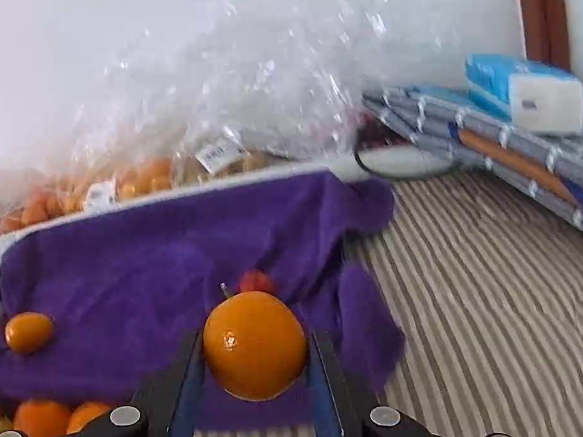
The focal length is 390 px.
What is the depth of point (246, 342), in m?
0.11
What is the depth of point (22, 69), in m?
0.46
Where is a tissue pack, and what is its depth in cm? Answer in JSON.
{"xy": [527, 94], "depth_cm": 27.7}
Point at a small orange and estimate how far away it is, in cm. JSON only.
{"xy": [29, 330], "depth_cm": 26.4}
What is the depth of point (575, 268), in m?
0.20
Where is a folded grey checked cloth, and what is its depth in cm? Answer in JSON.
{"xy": [566, 171], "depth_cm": 20.7}
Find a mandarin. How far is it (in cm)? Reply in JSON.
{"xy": [253, 344], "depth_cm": 10.7}
